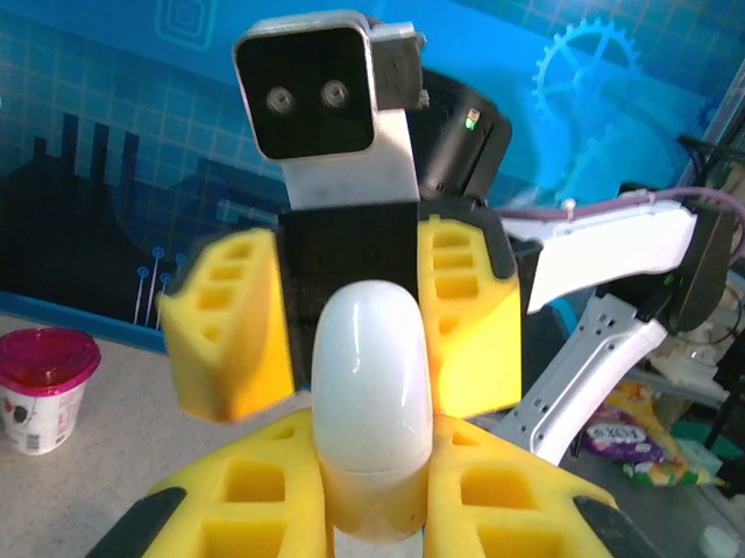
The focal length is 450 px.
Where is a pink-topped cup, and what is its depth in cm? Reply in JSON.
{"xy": [44, 384], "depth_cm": 42.9}
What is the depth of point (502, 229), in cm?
13.7
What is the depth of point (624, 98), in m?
0.645
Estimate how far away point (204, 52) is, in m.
0.615
